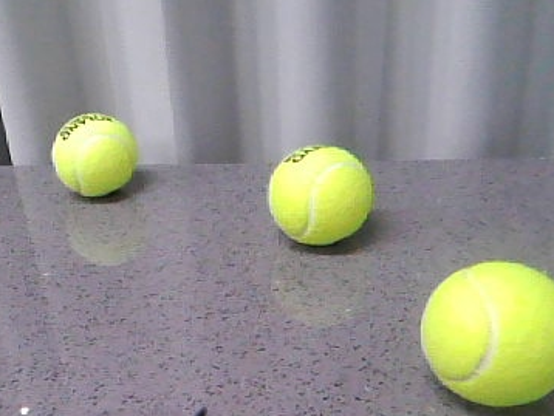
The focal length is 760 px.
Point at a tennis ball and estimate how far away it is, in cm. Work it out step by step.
Pixel: (500, 330)
Edges: (501, 262), (501, 405)
Size in pixels = 405 - 262 = 143 px
True size: about 6.4 cm
Distance from the camera = focal length * true size / size in pixels = 760 * 6.4 / 143 = 34.0 cm
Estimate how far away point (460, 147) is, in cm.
61.9
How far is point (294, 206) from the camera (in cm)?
47.6
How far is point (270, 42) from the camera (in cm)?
61.8
